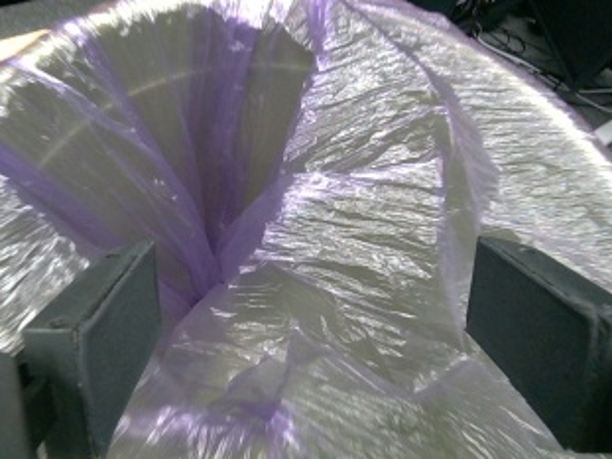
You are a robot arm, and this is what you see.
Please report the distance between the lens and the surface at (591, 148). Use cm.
15.8

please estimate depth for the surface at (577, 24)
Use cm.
150.3

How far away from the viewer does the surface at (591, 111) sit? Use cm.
165.0

